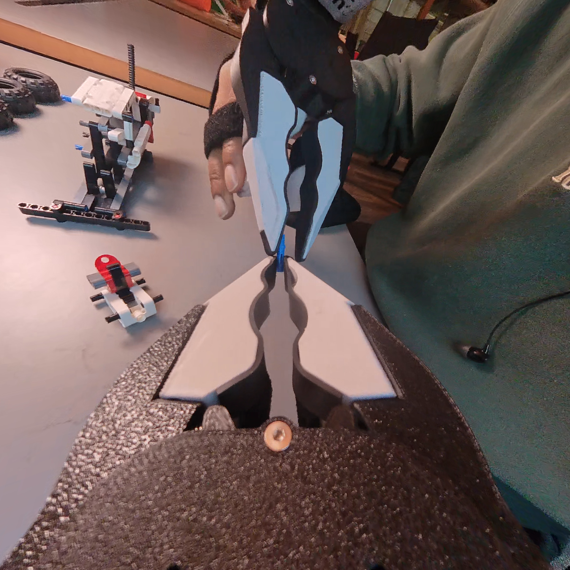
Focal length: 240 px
[request] Is the surface at 544,465 less than 73mm out from the lens?
A) Yes
B) No
[reply] B
[request] Range to the surface at 58,218?
A) 29mm
B) 223mm
C) 112mm
D) 57mm
[reply] B
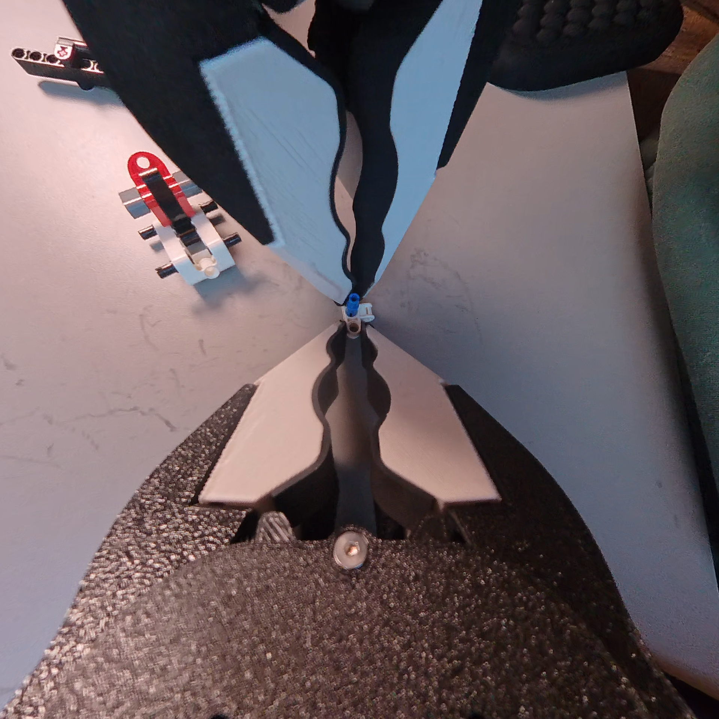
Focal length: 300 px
[request] Is the surface at 630,205 less than 300mm out from the lens?
A) No
B) Yes
[reply] B
[request] Range to the surface at 447,203?
A) 181mm
B) 87mm
[reply] A
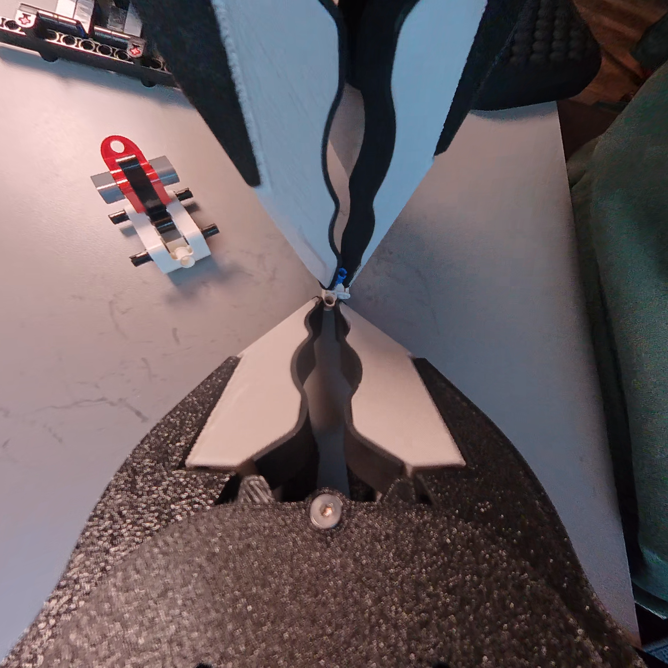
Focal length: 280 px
[request] Is the surface at 662,198 less than 400mm out from the lens?
A) Yes
B) No
[reply] A
[request] Range to the surface at 313,63?
A) 17mm
B) 32mm
C) 63mm
D) 8mm
[reply] C
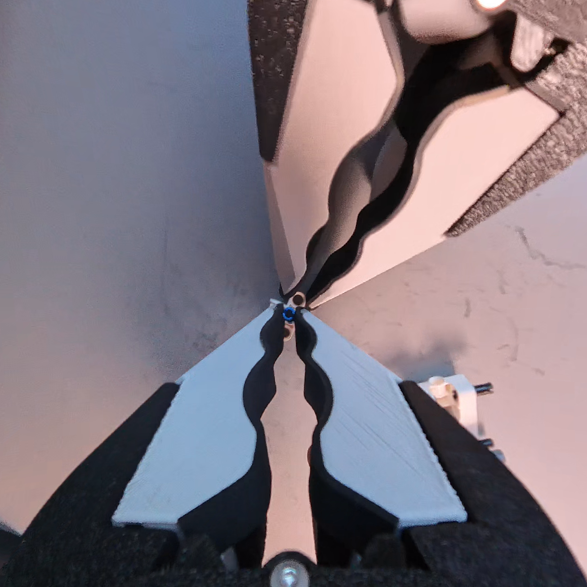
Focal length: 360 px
[request] Is the surface at 532,116 less than 58mm out from the lens?
A) No
B) Yes
[reply] A
[request] Range to the surface at 229,418?
A) 81mm
B) 359mm
C) 170mm
D) 38mm
[reply] A
